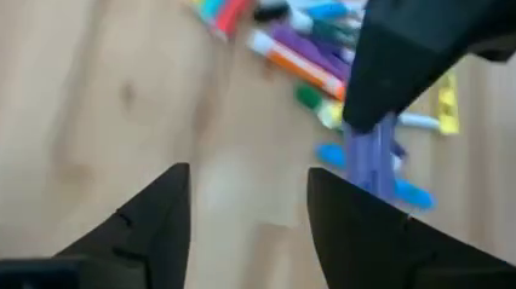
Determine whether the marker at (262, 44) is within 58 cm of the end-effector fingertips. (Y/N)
Y.
